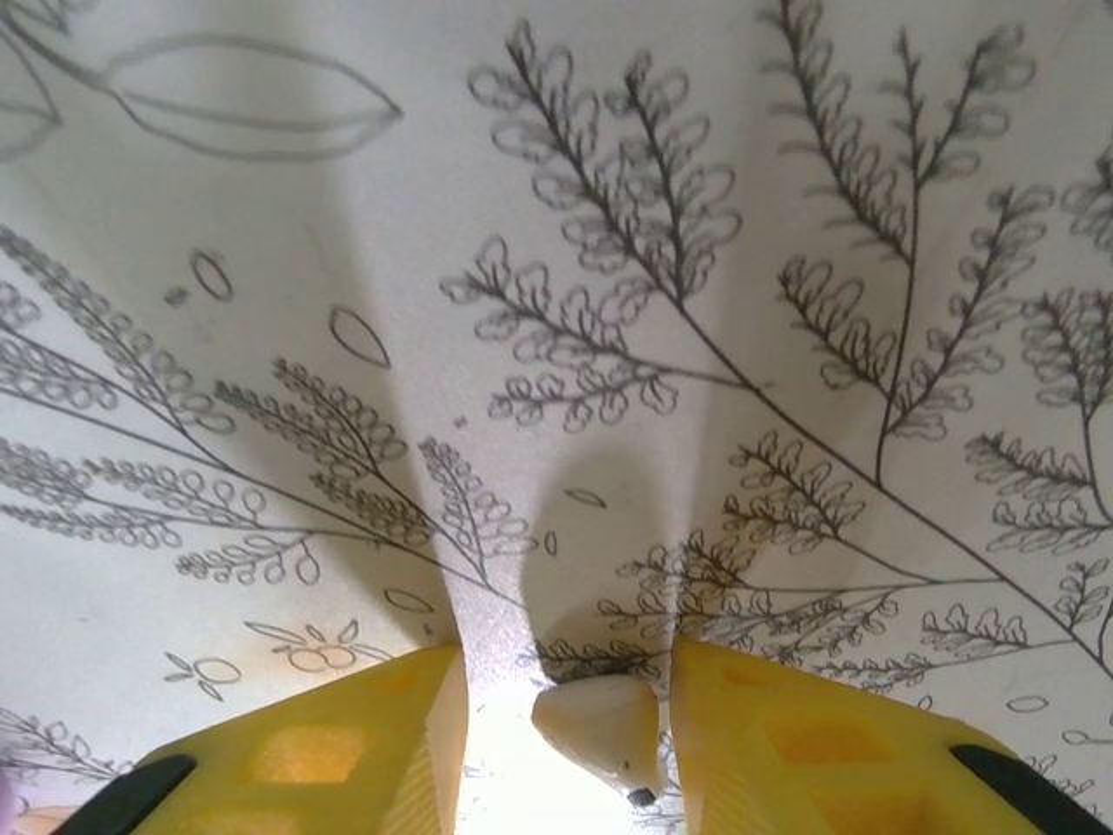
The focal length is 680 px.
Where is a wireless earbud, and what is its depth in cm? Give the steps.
Position in the image: (600, 728)
Endpoints: (549, 744), (655, 739)
Size in pixels = sqrt((655 - 549)^2 + (744 - 739)^2) = 106 px
Real size: about 1.5 cm
Depth = focal length * real size / size in pixels = 680 * 1.5 / 106 = 9.6 cm
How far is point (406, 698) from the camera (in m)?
0.075
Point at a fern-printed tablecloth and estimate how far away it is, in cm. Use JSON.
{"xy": [696, 261], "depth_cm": 5.9}
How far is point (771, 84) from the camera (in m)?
0.051
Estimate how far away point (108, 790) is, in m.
0.059
